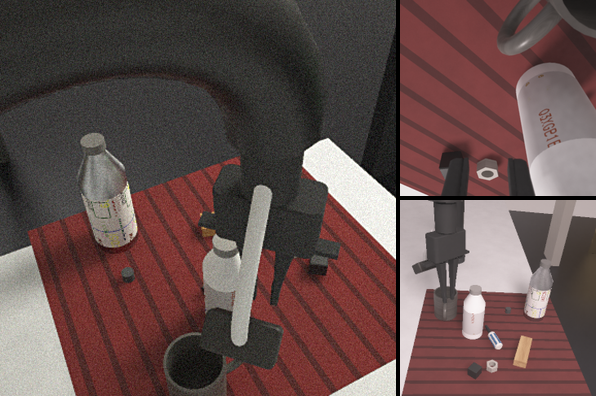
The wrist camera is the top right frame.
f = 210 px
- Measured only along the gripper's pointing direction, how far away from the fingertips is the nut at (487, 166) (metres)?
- 0.109m
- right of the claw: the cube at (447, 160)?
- nope
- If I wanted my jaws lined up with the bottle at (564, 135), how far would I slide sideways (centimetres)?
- 4.3cm right
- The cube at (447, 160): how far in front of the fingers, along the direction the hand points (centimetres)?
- 10.7cm
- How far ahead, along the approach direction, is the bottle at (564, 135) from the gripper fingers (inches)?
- 1.1in
